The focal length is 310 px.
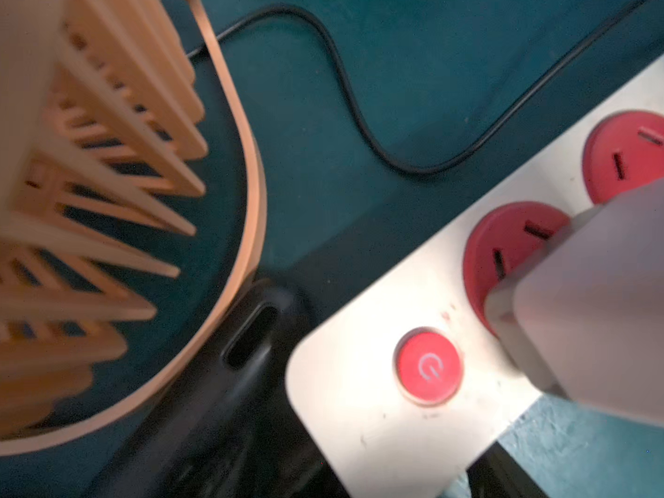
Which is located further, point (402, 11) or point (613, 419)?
point (402, 11)

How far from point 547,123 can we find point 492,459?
112mm

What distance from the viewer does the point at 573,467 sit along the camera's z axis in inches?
3.83

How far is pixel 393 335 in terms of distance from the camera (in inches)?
2.54

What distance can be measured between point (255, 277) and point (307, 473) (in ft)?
0.190

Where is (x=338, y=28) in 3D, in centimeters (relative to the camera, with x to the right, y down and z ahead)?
(0.3, -7.9, 12.3)

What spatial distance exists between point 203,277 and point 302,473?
2.54 inches

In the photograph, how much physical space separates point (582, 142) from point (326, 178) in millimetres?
77

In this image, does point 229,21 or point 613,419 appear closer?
point 613,419

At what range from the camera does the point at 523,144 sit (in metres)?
0.113

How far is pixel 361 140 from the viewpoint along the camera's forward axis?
0.116 metres

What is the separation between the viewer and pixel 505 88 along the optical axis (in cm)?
11.7

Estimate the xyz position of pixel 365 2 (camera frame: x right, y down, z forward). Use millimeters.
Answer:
(14, -90, 124)

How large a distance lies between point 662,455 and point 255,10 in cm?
21.0

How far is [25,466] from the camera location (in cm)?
10.4

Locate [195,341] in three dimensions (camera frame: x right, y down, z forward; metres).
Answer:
(-0.041, 0.027, 0.100)

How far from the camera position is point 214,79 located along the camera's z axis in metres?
0.121

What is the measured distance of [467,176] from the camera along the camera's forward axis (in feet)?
0.369

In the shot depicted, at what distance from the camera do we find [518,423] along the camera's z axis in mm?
99

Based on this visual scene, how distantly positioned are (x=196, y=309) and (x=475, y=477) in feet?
0.322

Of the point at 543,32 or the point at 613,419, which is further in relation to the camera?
the point at 543,32
